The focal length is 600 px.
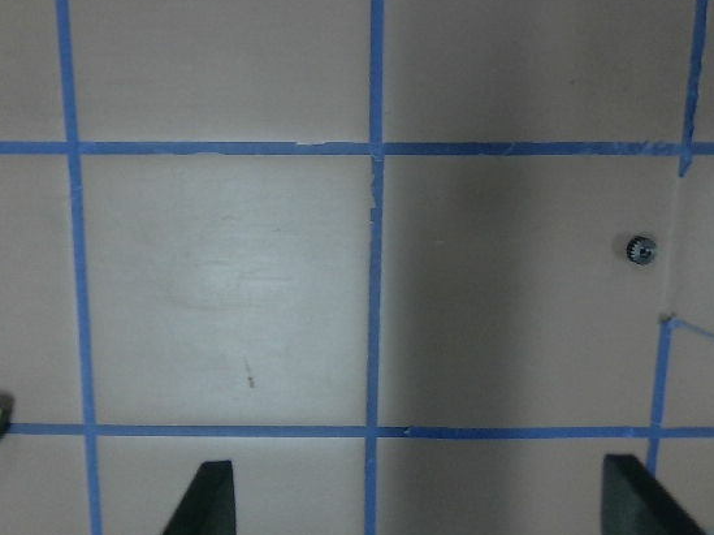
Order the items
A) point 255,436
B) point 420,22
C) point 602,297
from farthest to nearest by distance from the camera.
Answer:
1. point 255,436
2. point 602,297
3. point 420,22

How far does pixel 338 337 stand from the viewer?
0.50 m

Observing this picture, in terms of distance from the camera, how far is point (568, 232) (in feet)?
1.58

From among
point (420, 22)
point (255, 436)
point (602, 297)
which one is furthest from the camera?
point (255, 436)

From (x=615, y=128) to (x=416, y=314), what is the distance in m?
0.21

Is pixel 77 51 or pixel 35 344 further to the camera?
pixel 35 344

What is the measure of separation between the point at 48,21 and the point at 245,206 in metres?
0.20

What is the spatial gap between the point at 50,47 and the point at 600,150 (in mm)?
433

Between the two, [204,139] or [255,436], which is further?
[255,436]

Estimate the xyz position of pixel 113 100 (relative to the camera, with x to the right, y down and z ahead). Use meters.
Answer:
(-0.189, -0.129, 0.469)

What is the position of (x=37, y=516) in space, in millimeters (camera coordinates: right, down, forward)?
(-284, 221, 544)

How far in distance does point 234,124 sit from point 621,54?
0.989ft

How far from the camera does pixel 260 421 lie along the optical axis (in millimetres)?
521

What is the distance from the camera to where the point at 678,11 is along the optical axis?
445 mm

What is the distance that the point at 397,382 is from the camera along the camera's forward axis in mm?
510

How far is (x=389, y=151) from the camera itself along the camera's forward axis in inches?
18.58

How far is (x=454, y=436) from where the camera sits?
519 millimetres

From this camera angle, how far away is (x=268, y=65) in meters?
0.46

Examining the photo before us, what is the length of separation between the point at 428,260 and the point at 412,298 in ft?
0.11

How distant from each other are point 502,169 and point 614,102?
0.325 feet

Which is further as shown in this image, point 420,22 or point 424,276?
point 424,276

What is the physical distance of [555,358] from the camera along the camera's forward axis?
50.3 cm

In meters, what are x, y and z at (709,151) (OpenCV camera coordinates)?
(0.276, -0.091, 0.465)
